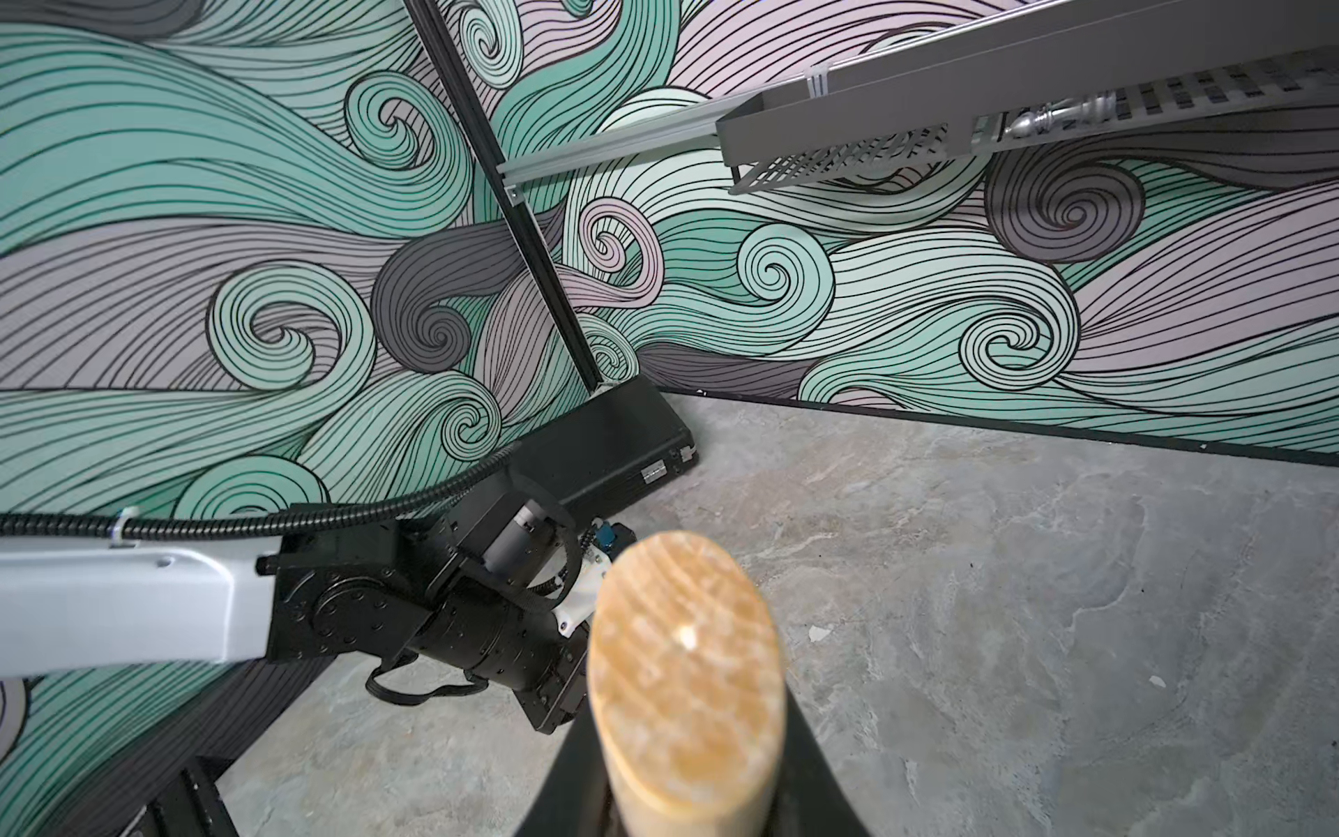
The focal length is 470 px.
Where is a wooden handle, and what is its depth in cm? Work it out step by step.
Pixel: (671, 751)
Opposite edges: (588, 684), (784, 684)
Apparent span = 784 − 588 = 196 px
Actual span ≈ 2.8 cm
Distance from the camera = focal length × actual span ÷ apparent span = 470 × 2.8 ÷ 196 = 6.7 cm
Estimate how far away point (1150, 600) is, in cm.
40.2
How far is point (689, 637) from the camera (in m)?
0.07
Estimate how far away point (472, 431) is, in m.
0.81
